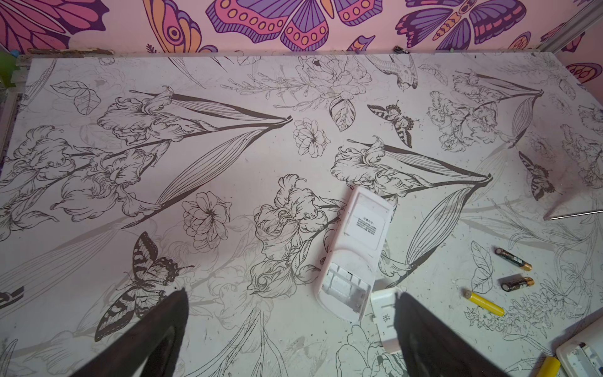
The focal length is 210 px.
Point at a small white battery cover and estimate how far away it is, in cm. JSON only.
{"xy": [383, 313], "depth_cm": 23.7}
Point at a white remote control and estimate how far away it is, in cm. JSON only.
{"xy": [359, 248], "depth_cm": 24.7}
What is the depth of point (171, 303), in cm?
8.5
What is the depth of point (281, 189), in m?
0.28
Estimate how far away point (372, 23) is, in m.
0.41
